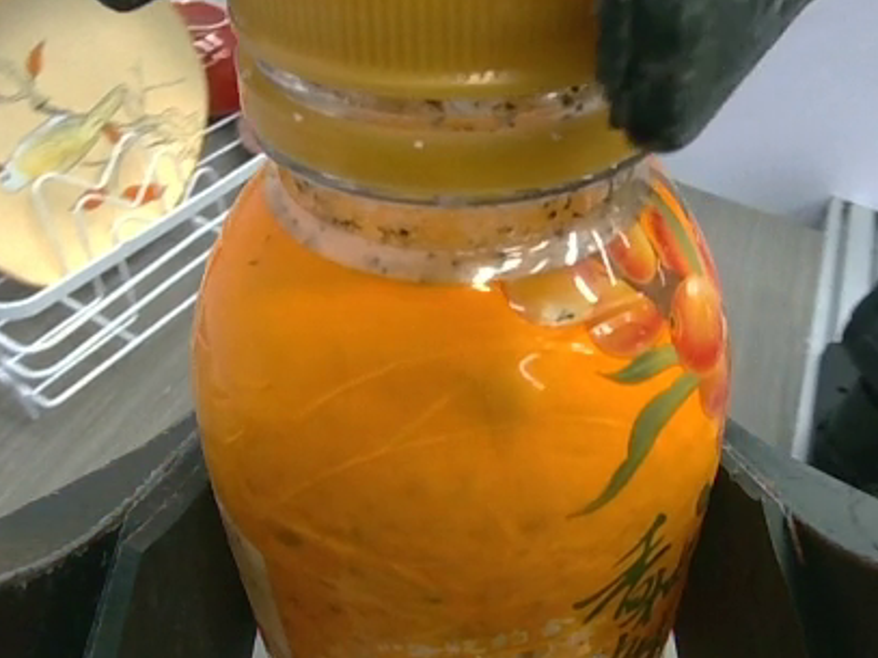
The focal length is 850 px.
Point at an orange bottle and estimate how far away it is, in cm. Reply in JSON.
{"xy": [464, 382], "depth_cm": 7.5}
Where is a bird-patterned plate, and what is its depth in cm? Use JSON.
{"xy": [61, 102], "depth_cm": 50.8}
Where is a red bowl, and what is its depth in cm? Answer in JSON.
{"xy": [210, 26], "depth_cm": 68.6}
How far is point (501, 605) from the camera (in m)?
0.086
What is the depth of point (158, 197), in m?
0.589
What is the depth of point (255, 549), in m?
0.093
